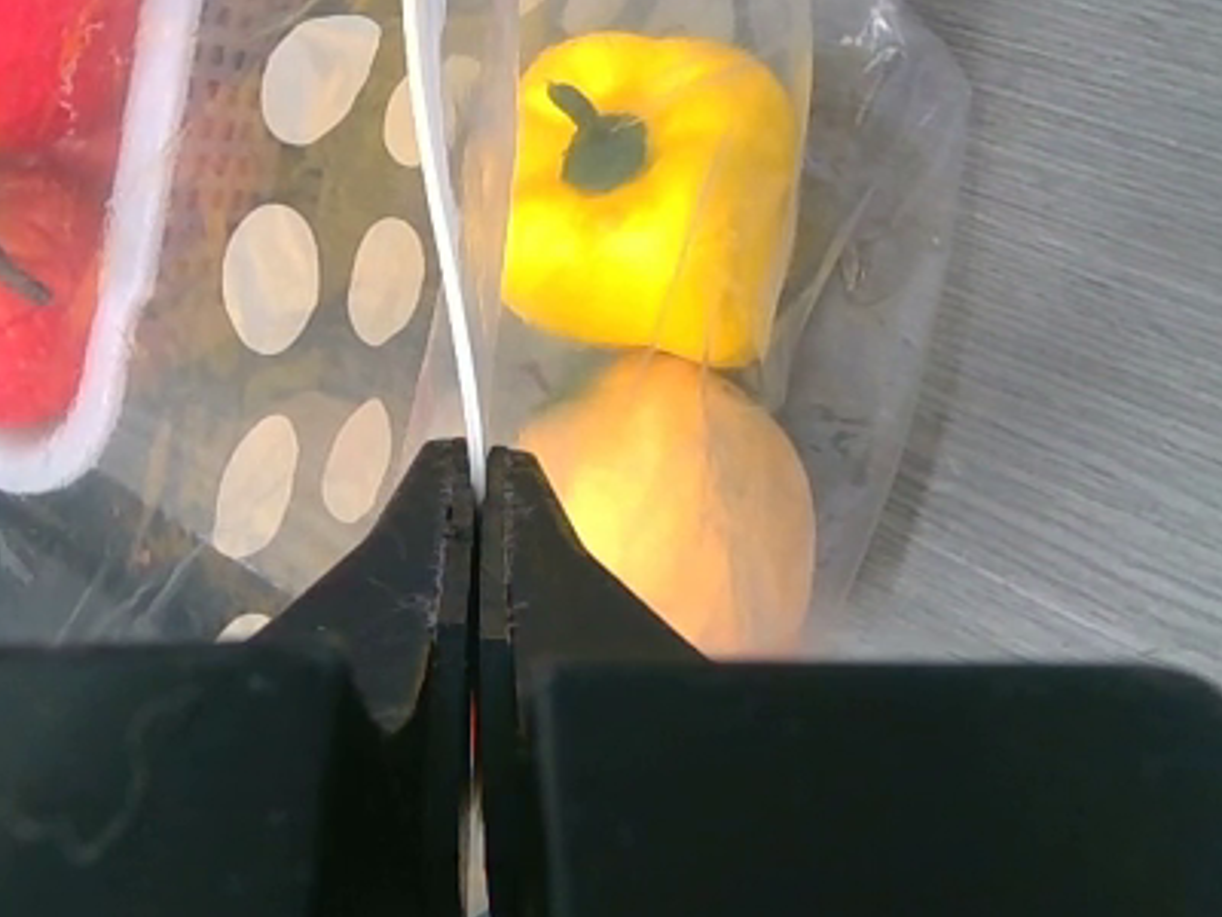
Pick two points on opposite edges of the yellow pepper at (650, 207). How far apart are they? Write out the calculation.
Real size ≈ 6.9 cm
Edges: (636, 348), (668, 41)
Apparent size = √((668 - 636)² + (348 - 41)²) = 309 px
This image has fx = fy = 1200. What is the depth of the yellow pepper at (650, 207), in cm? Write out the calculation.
Depth = focal length × real size / apparent size = 1200 × 6.9 / 309 = 26.8 cm
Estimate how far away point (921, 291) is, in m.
0.31
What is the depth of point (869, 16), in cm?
31.5
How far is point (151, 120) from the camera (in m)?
0.29
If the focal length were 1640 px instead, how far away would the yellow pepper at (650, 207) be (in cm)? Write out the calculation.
Depth = focal length × real size / apparent size = 1640 × 6.9 / 309 = 36.6 cm
